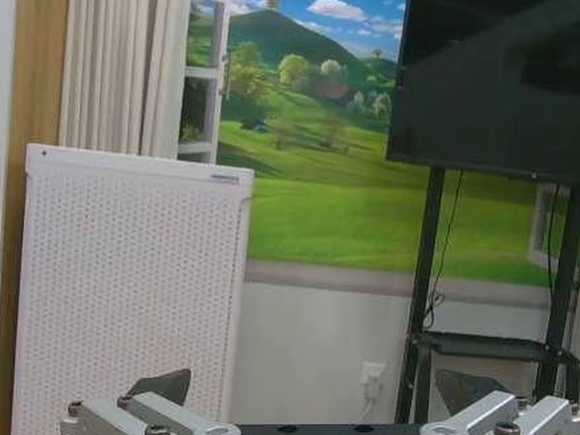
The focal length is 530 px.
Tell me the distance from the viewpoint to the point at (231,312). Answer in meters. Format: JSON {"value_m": 1.34}
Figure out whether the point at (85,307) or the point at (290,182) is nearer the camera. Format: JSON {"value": "point at (85,307)"}
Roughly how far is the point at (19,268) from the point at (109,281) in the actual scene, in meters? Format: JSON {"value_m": 0.28}
